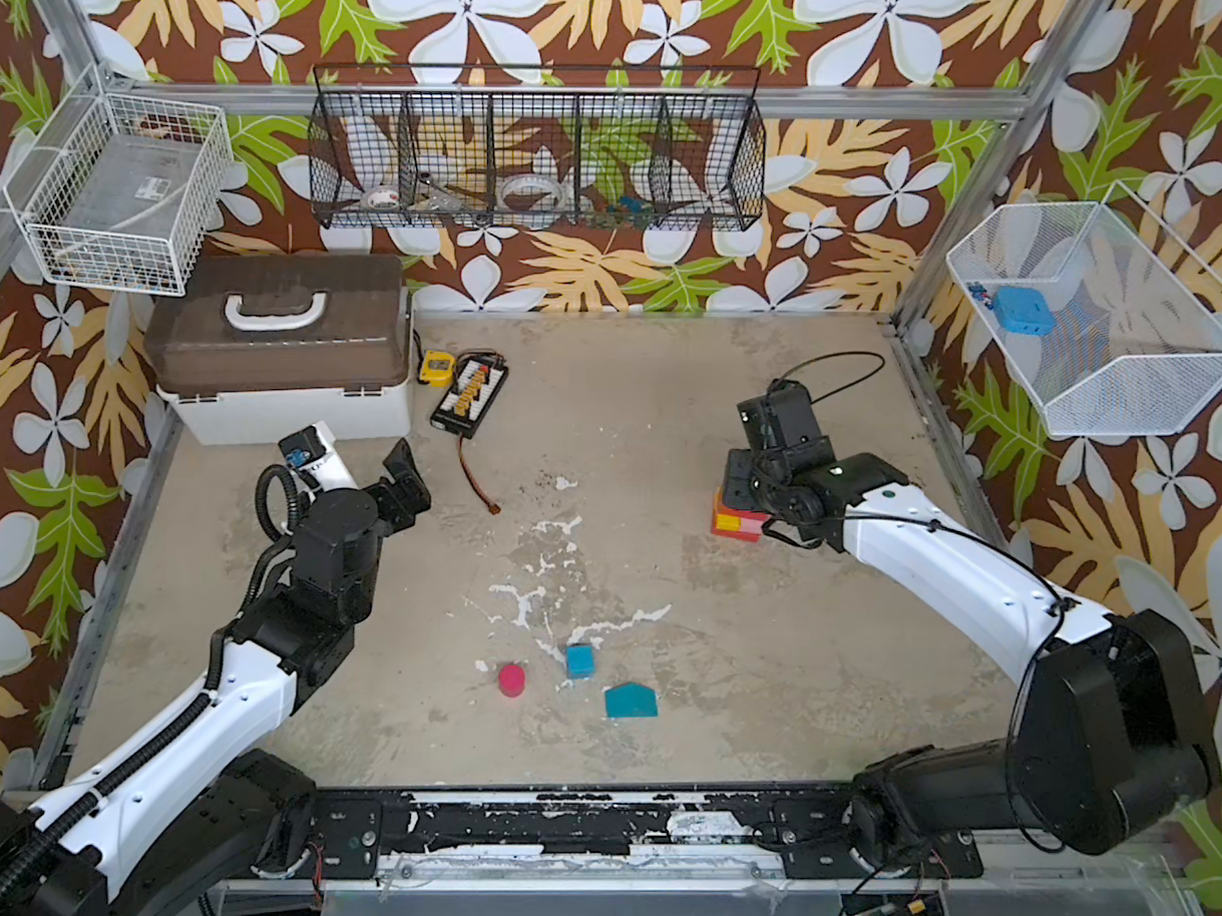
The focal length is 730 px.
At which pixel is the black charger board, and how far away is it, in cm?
(481, 374), 112.8 cm
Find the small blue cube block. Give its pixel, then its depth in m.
(582, 660), 0.869 m
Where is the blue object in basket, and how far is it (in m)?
(1027, 310), 0.874 m
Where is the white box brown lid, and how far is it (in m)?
(340, 339), 0.890 m
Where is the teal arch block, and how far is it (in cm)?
(625, 701), 85.1 cm
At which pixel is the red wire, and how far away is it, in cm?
(493, 506), 100.1 cm
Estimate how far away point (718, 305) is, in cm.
125.9
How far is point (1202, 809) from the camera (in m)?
0.718
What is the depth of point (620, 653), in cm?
88.1
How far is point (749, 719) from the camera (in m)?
0.836
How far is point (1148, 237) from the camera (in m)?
0.783
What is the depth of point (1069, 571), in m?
0.902
